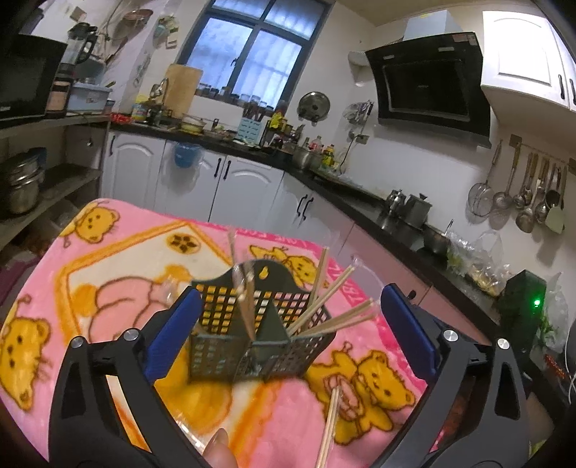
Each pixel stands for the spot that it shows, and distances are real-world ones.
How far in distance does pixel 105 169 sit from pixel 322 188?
1360mm

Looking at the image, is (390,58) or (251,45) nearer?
(390,58)

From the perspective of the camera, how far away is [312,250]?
2.467ft

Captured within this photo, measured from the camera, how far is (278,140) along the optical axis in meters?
1.779

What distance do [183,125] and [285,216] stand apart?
105.0 cm

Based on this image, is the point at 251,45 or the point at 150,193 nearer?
the point at 150,193

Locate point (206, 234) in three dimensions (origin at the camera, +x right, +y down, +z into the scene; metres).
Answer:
(-0.223, 0.013, 0.582)

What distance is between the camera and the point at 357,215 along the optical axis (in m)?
0.766

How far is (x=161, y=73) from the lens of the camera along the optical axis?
4.234ft

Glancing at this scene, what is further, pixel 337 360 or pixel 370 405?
pixel 337 360

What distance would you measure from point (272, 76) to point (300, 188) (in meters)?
1.318

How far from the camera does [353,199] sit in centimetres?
100.4

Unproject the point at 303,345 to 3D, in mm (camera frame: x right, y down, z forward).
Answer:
(19, 142, 245)

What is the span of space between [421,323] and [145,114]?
1.893 meters

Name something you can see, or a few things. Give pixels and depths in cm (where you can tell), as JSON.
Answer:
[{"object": "pink blanket", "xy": [137, 252], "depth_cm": 39.4}, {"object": "dark holder", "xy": [259, 335]}]

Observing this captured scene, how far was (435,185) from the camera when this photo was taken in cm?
102.0

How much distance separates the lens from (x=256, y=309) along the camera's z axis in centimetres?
28.5

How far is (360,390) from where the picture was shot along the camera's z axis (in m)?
0.284
